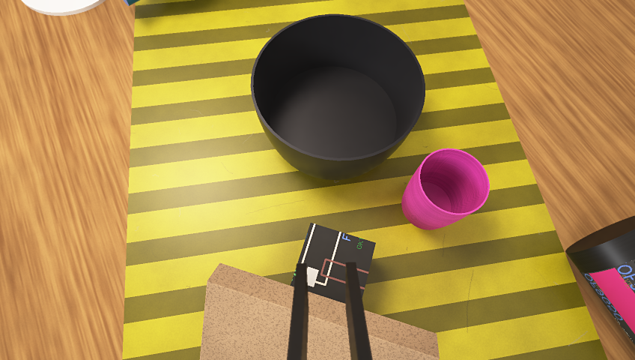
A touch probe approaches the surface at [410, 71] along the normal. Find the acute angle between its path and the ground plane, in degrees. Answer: 3
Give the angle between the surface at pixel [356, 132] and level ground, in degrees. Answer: 0
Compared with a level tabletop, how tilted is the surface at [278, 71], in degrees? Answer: 80
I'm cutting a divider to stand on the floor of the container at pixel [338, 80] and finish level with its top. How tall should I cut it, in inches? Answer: 2
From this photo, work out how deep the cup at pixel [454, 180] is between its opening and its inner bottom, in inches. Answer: 2
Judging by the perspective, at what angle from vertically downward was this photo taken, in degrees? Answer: 21
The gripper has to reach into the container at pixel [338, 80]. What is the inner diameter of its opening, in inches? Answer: 5
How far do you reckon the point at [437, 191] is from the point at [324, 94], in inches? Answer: 5
